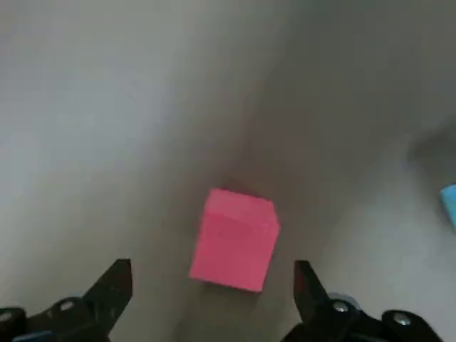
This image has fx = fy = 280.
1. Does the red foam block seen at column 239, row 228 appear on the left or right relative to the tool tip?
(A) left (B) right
(B) right
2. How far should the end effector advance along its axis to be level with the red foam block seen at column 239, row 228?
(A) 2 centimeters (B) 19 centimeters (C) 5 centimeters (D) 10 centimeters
(C) 5 centimeters
